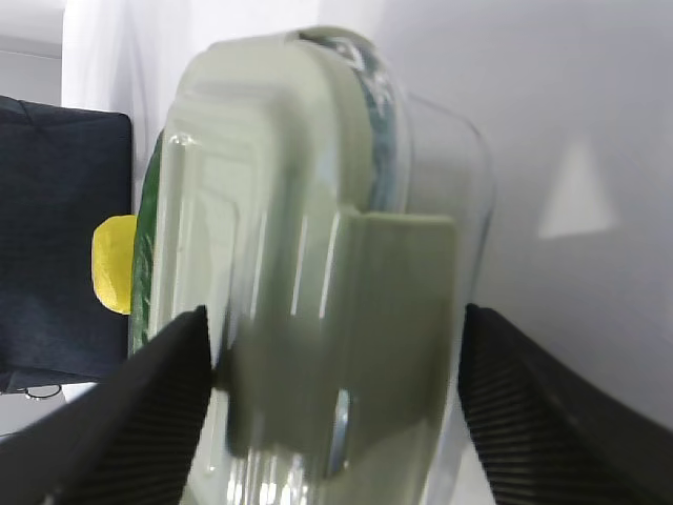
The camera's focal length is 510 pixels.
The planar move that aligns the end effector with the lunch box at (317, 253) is 0.003 m to the left and 0.033 m up.
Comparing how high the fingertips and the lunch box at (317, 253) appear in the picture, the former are lower.
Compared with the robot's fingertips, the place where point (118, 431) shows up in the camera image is lower.
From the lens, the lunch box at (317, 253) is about 0.089 m away.
